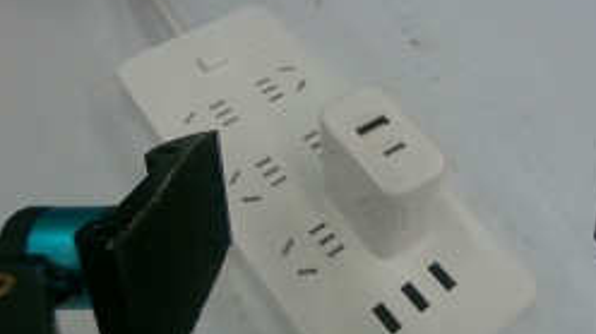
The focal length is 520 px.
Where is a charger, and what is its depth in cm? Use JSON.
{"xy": [385, 186], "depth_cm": 17.1}
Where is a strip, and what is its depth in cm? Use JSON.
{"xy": [344, 265], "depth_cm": 20.6}
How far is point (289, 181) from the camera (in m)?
0.226
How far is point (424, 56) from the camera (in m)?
0.309
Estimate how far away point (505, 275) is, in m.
0.206
